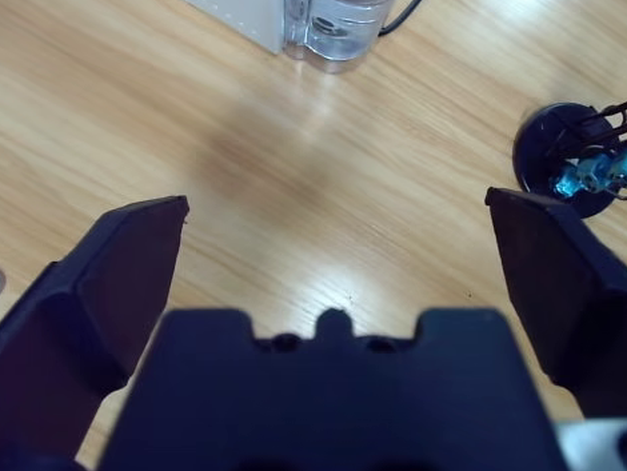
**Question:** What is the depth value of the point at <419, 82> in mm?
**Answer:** 357

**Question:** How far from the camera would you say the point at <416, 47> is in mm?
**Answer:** 358

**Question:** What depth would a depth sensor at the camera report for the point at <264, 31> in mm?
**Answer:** 315

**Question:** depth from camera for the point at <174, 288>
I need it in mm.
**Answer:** 334

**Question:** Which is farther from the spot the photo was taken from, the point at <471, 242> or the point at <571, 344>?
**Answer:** point at <471, 242>

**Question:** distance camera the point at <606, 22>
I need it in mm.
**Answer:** 374

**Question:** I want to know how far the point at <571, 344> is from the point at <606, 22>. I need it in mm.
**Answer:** 447

